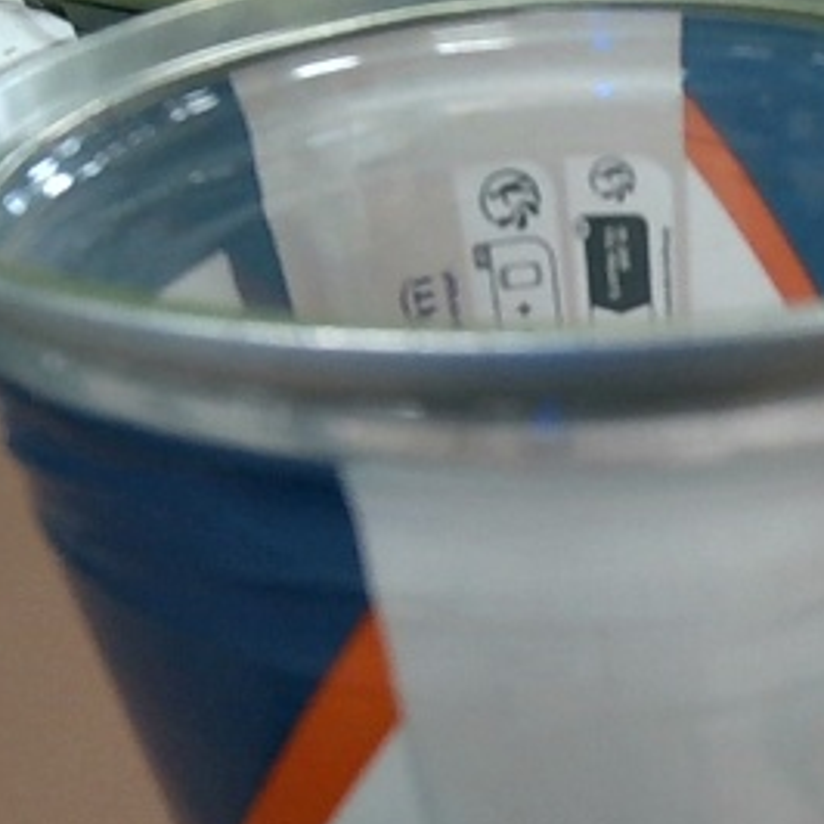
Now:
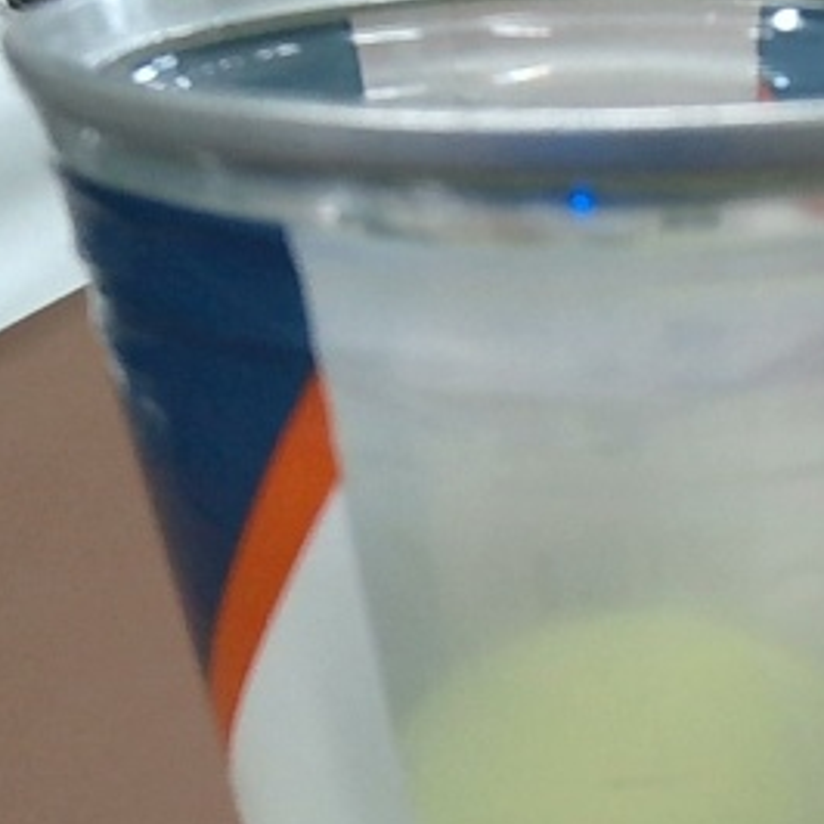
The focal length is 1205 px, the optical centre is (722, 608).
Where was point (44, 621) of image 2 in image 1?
[70, 614]
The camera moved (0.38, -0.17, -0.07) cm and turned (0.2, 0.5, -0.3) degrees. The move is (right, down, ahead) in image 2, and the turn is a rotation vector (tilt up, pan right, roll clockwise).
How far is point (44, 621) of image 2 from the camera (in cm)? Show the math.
Match in image 1: (70, 614)
Lens distortion: small
Corrected for the turn = (70, 614) rotated by (-0.2, -0.5, 0.3) degrees = (56, 615)
Disparity in x = 56 - 44 = 12 px
Pixels from centre = 56 - 722 = -666 px
Depth = (focal length * move right - pixels from centre * move ahead) / disparity = (1205 * 0.38 - (-666) * (-0.07)) / 12 = (457.9 - 46.62) / 12 = 411.28 / 12 = 34.3 cm
